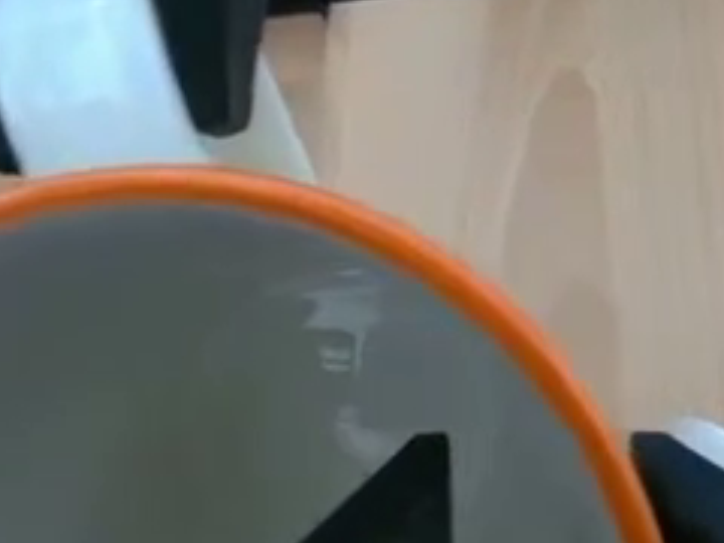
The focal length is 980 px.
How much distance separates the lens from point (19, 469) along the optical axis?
115 mm

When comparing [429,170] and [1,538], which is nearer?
[1,538]

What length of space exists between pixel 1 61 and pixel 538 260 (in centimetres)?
24.9

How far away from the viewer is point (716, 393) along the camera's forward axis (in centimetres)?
28.1

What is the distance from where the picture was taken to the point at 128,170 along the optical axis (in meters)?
0.080

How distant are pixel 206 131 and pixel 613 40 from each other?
298 millimetres

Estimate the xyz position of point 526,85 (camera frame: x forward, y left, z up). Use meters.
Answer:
(0.360, -0.061, 0.068)

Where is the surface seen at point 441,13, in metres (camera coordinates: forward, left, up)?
(0.389, -0.033, 0.102)

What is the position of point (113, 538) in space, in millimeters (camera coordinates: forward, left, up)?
(125, 31, -34)

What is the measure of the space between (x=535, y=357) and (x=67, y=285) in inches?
1.88

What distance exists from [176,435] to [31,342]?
0.085ft

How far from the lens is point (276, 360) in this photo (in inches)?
4.68

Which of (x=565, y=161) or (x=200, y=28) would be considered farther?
(x=565, y=161)

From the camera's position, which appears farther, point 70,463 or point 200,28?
point 70,463

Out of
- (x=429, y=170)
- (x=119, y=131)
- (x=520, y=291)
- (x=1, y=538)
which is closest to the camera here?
(x=119, y=131)

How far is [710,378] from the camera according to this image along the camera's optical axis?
284mm

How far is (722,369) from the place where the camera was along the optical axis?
11.19 inches

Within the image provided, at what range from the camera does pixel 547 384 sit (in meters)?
0.081

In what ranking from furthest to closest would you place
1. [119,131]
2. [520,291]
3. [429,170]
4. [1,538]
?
[429,170] → [520,291] → [1,538] → [119,131]

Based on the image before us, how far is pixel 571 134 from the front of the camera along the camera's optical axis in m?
0.343

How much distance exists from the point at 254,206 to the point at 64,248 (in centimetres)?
2.2

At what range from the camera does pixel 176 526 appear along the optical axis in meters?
0.129

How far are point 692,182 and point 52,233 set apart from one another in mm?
270
